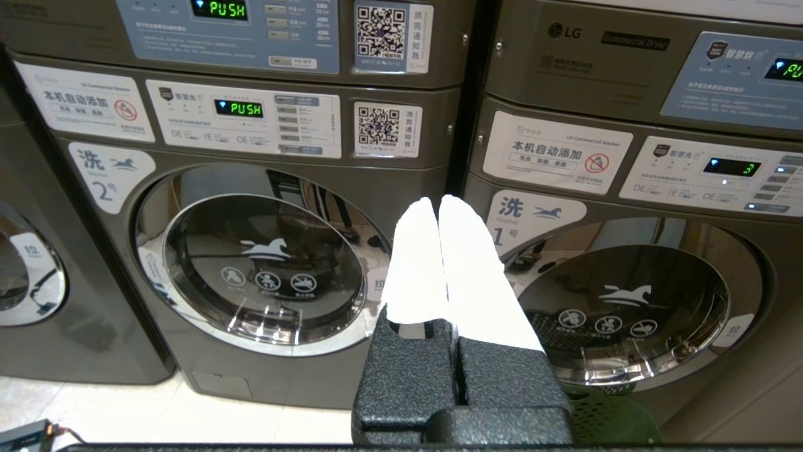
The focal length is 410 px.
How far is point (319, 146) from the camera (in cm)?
64.1
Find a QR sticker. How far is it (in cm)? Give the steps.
Pixel: (380, 21)
Edge pixels: (357, 31), (404, 34)
Span in pixels = sqrt((404 - 357)^2 + (34 - 31)^2) = 47 px
Physical span ≈ 6.1 cm
Depth = focal length * physical span / span in pixels = 410 * 6.1 / 47 = 53.2 cm
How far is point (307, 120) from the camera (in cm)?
61.3
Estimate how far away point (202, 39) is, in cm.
54.0
